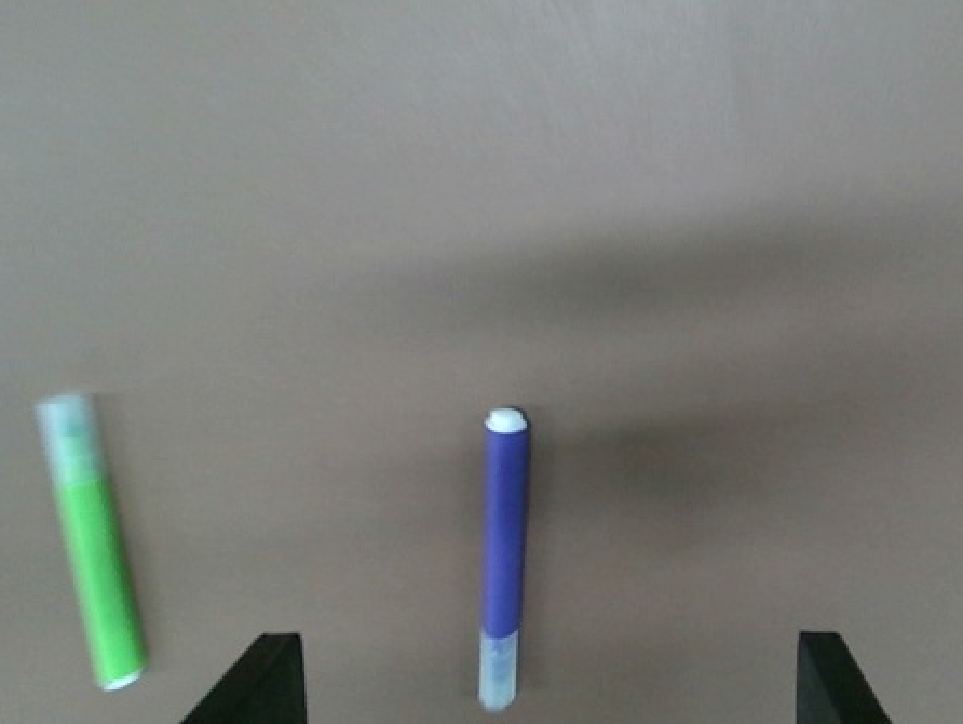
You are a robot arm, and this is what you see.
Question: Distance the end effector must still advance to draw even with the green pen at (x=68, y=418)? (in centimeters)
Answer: 16.8 cm

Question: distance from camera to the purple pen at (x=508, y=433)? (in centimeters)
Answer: 31.9 cm

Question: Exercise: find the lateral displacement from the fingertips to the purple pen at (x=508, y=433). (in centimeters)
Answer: 2.7 cm to the left

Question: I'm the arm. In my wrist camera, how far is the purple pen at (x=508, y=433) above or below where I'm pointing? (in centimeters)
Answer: 1.1 cm up

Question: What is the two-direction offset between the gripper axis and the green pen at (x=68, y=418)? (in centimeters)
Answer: 20.4 cm to the left and 1.5 cm up

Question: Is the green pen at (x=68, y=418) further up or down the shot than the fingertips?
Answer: up

